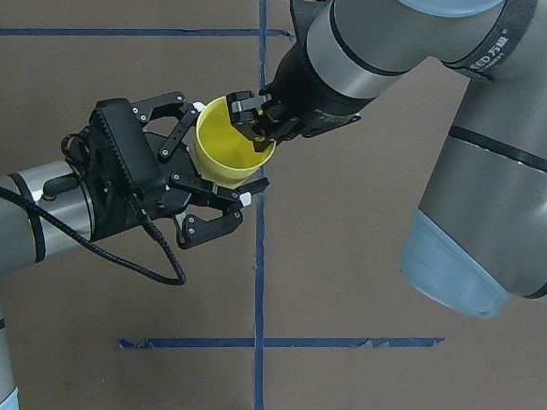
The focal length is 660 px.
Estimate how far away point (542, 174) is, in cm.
41.5
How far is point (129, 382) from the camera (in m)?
0.74
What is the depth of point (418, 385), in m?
0.74
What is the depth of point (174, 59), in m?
0.89
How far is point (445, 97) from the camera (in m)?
0.86
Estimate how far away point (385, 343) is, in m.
0.76
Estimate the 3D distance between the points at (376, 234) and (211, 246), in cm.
20.1
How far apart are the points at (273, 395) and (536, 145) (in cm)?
47.2
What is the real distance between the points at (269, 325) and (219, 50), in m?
0.36
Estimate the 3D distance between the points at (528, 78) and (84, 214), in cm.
34.7
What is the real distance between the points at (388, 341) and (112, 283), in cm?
33.3
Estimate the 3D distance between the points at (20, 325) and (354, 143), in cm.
45.7
